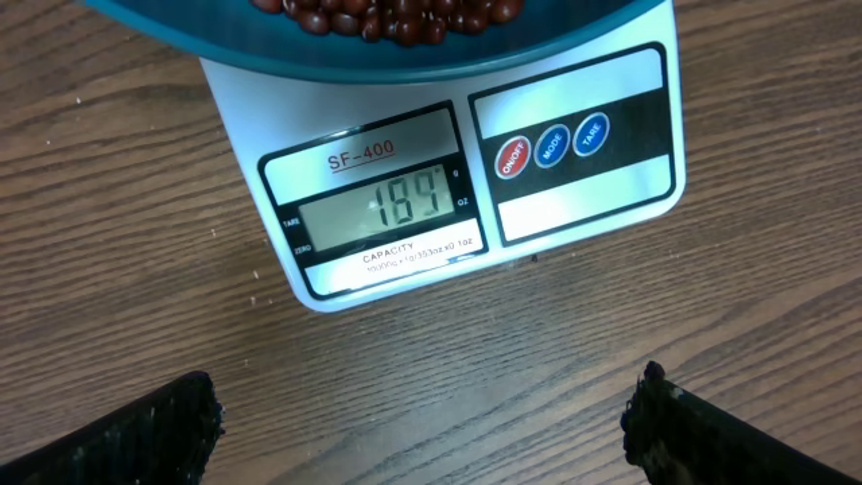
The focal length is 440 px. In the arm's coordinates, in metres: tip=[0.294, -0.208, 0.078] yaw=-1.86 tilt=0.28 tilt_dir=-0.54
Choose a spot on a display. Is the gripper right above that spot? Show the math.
Display: pixel (408, 200)
Where the gripper would land: (416, 286)
Error right in the picture: about -0.004 m
Error up in the picture: about 0.037 m
Picture right, in the arm's axes = (cos(yaw), sin(yaw)) = (cos(-1.86), sin(-1.86)) = (-0.285, -0.958)
Picture up, in the arm's axes = (-sin(yaw), cos(yaw)) = (0.958, -0.285)
Move = error right * picture right + error up * picture up = -0.004 * (-0.285, -0.958) + 0.037 * (0.958, -0.285) = (0.037, -0.007) m
New position = tip + move = (0.294, -0.208) + (0.037, -0.007) = (0.331, -0.215) m
Length of the move = sqrt(0.037^2 + (-0.007)^2) = 0.038 m
Lined up (within 0.02 m)? 0.038 >= 0.02, so no
